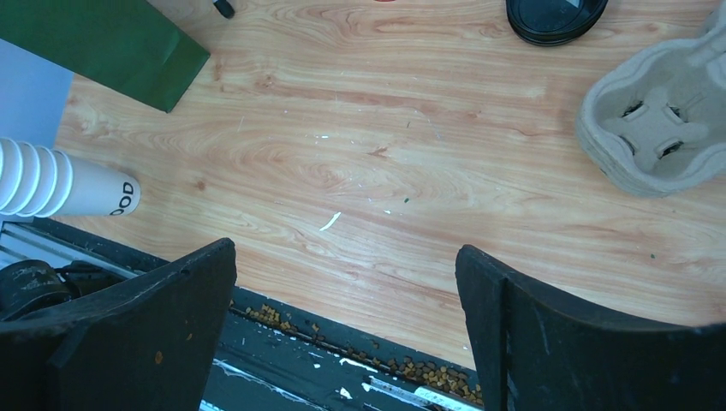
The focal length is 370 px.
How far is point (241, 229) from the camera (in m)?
0.485
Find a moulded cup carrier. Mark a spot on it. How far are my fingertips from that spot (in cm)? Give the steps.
Where the fingertips would meet: pixel (344, 247), depth ≈ 14.9 cm
Moulded cup carrier: pixel (659, 121), depth ≈ 31.0 cm
Ahead = object depth − fingertip depth = 31.0 − 14.9 = 16.1 cm
Right of the fingertips ≈ 26.2 cm
Down from the fingertips ≈ -8.8 cm
Total distance = √(ahead² + right² + down²) = √(16.1² + 26.2² + (-8.8)²) = 32.0 cm
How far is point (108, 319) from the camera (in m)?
0.074
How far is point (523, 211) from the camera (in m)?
0.373
